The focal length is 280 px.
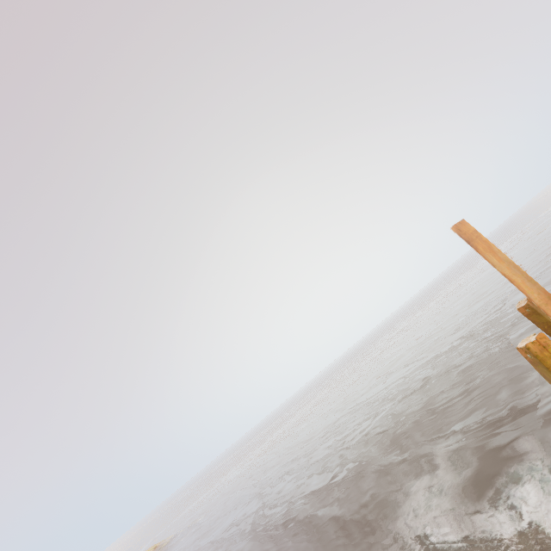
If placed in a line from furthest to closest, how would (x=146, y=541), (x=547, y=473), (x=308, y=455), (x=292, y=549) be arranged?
(x=146, y=541), (x=308, y=455), (x=292, y=549), (x=547, y=473)

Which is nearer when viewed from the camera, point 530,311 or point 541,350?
point 541,350

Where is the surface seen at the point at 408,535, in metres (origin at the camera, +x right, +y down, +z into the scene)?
(4.23, 8.28, 8.76)

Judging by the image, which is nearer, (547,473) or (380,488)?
(547,473)

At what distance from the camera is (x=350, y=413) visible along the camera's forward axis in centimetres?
3058

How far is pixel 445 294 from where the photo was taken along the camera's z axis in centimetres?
7688

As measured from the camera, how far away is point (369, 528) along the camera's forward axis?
414 inches

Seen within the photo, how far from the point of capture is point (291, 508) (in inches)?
719

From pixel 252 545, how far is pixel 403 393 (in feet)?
49.3

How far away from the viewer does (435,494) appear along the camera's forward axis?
953 cm

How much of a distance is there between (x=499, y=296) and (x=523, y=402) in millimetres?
22688

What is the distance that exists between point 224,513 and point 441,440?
31938mm

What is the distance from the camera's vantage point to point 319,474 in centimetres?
2006

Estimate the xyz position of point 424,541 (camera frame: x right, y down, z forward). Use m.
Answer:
(4.17, 7.42, 7.70)

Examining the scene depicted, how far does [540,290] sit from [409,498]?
376 inches

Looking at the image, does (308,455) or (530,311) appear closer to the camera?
(530,311)

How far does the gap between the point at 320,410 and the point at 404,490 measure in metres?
44.6

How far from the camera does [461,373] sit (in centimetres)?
1752

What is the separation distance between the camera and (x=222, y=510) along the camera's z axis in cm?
3469

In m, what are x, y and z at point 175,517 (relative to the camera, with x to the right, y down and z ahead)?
(-27.08, 65.43, 74.38)

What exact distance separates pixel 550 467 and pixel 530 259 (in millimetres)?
36314

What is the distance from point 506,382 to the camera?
12609mm

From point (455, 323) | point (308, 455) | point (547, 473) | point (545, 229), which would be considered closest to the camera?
point (547, 473)
